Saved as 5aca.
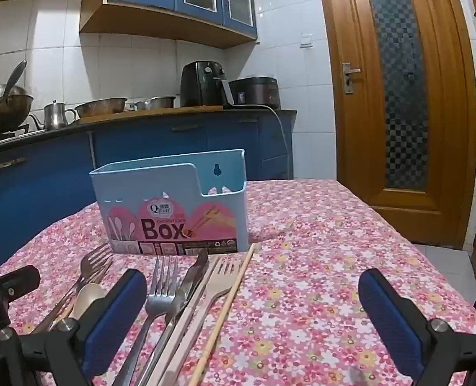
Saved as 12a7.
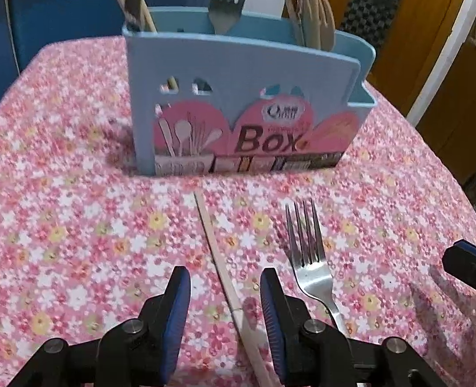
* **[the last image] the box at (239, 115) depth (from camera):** 0.171 m
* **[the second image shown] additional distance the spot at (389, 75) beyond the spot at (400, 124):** 0.898 m
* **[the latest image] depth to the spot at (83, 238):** 0.151 m
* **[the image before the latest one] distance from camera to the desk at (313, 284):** 0.208 m
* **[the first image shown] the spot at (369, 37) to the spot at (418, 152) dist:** 0.701 m
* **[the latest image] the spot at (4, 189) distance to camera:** 0.158 m
